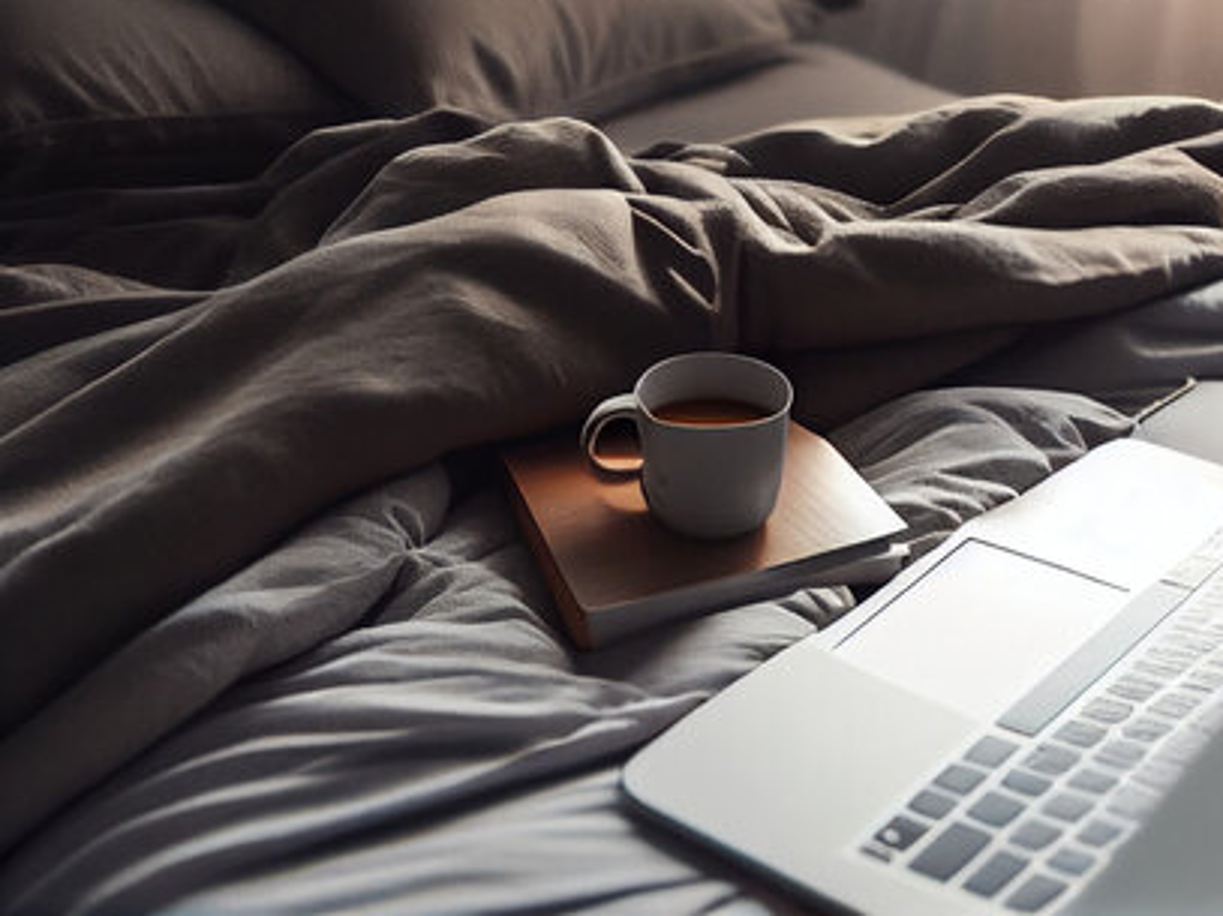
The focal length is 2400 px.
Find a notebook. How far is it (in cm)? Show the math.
Location: (677, 569)
Endpoints: (527, 542), (902, 527)
Size in pixels = √((902 - 527)² + (542 - 527)²) = 375 px
Actual size ≈ 17.7 cm
Distance from the camera = focal length × actual size / size in pixels = 2400 × 17.7 / 375 = 113.3 cm
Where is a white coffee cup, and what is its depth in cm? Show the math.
Location: (704, 439)
Endpoints: (617, 394), (776, 488)
Size in pixels = √((776 - 617)² + (488 - 394)²) = 185 px
Actual size ≈ 8.7 cm
Distance from the camera = focal length × actual size / size in pixels = 2400 × 8.7 / 185 = 112.9 cm
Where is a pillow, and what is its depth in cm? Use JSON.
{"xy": [494, 1], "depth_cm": 196.3}
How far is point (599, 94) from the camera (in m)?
1.999
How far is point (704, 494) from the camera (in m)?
1.122
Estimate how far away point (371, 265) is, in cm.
123.8
